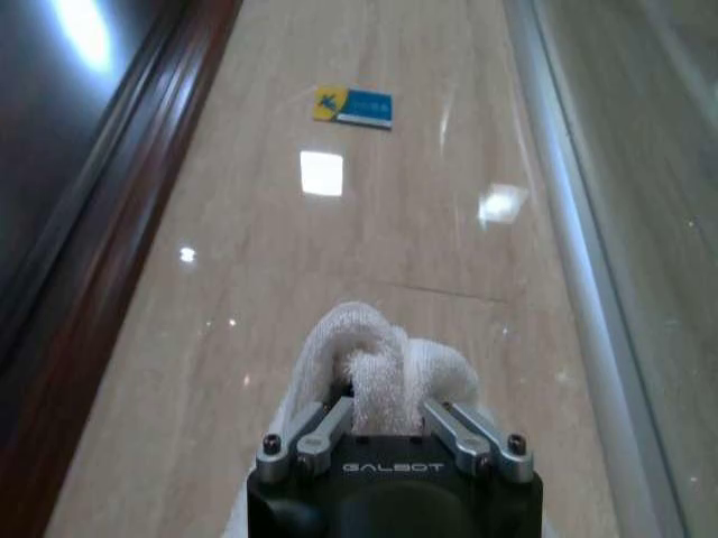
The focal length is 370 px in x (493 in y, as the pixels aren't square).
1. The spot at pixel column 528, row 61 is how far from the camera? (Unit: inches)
25 inches
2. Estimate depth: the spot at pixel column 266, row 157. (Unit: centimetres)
48 centimetres
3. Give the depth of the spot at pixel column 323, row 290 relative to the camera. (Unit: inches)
16 inches
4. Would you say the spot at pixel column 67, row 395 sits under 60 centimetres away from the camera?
Yes
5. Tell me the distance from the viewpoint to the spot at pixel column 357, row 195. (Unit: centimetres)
46 centimetres
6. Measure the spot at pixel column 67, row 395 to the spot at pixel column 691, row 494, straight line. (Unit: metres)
0.53 metres
